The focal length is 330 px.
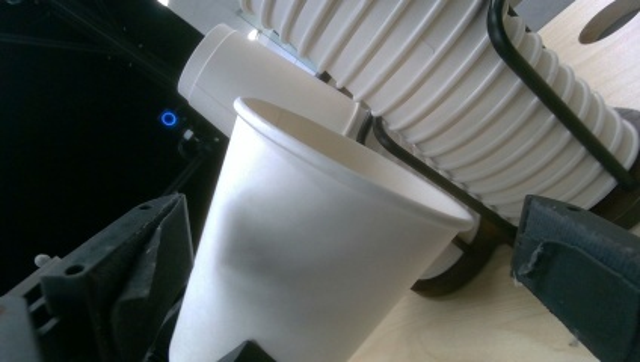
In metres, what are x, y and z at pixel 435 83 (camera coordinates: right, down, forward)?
(0.056, -0.047, 0.157)

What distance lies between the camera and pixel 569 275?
7.0cm

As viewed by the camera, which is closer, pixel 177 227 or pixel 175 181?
pixel 177 227

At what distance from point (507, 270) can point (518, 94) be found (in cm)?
12.1

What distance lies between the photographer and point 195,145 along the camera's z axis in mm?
1490

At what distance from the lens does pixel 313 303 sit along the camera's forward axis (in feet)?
0.296

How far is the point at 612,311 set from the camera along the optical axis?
0.061m

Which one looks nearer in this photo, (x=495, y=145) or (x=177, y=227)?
(x=177, y=227)

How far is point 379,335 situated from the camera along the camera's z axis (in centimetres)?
29.0

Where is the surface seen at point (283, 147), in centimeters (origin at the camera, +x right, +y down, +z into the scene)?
(-0.9, -0.8, 7.9)

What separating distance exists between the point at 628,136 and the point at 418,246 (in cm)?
16.5

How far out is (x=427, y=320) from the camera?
0.250 meters

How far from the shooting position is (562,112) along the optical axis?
0.151 meters

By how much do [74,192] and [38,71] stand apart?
52.1 cm

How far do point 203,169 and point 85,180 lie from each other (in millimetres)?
442

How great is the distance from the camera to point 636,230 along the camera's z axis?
164mm

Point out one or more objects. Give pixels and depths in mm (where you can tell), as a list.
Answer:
- black wire holder [527,68]
- cup [302,255]: 85 mm

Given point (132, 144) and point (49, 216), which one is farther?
point (132, 144)
